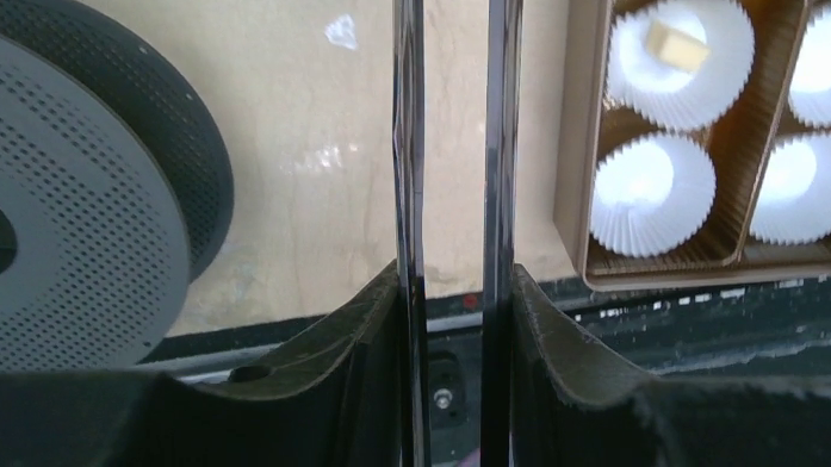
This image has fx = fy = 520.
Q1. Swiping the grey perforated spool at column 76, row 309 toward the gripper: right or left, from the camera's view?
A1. right

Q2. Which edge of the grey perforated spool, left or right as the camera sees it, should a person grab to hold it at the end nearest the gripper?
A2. right

